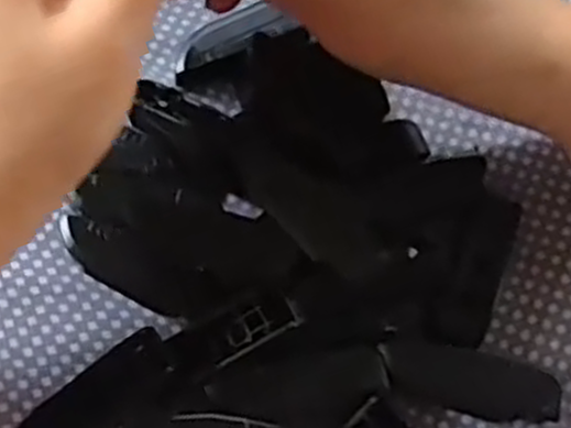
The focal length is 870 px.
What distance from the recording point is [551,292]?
320 mm

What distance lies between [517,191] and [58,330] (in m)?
0.17

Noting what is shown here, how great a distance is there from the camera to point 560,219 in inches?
12.89

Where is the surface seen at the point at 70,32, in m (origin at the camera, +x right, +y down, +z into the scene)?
(-0.049, -0.042, 0.192)

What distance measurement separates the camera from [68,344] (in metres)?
0.29

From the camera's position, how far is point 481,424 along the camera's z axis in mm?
305

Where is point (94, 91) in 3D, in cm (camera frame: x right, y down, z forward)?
(-4.5, -2.8, 19.7)

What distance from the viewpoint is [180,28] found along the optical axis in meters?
0.33

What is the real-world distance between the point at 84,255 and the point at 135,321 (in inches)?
1.13

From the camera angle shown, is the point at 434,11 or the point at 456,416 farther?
the point at 456,416

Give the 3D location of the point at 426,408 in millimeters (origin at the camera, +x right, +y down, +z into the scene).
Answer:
(42, 62, 305)

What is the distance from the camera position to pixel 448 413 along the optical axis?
304 mm

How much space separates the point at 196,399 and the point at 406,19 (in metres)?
0.13

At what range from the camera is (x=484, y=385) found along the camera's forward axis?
29.8 centimetres

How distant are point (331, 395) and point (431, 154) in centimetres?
9.5

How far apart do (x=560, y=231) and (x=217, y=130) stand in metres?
0.12

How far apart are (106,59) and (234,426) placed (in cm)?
13.1

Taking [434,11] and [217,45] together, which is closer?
[434,11]

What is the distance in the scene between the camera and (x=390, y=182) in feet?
1.00

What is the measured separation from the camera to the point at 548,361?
0.31 m
